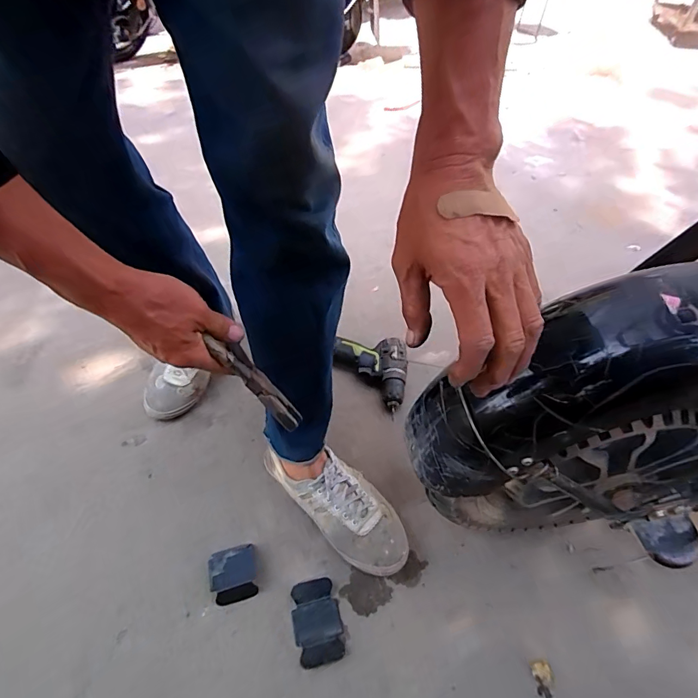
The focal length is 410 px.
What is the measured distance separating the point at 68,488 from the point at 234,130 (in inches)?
23.99

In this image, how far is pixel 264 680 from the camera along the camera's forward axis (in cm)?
50.0

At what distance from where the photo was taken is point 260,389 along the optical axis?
414mm

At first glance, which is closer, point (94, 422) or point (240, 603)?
point (240, 603)

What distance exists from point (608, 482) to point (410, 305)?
1.012 feet

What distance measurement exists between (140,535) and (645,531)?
0.626 m

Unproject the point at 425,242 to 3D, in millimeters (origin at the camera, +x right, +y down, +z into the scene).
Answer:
(51, -72, 277)

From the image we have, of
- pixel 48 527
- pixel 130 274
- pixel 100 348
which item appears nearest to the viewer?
pixel 130 274

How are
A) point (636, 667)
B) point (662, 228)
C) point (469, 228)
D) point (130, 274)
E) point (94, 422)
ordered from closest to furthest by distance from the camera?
point (469, 228)
point (130, 274)
point (636, 667)
point (94, 422)
point (662, 228)

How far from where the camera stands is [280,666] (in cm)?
50.8

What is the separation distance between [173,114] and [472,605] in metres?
1.760

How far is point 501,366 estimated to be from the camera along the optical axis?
290 millimetres

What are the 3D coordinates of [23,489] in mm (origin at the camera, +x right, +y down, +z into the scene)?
(-506, 219, 641)

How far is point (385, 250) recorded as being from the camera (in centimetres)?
106.2

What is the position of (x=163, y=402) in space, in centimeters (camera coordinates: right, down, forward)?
(-32.5, 9.3, 72.1)

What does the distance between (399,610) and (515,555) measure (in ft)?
0.617

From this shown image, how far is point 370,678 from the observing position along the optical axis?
50.5 centimetres

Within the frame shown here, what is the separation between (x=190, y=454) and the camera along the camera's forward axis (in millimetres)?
683

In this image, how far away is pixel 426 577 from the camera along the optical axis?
1.897ft

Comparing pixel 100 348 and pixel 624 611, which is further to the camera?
pixel 100 348

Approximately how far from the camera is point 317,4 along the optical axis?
34.2cm

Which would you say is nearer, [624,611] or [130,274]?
[130,274]

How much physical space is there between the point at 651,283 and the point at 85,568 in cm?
74.1
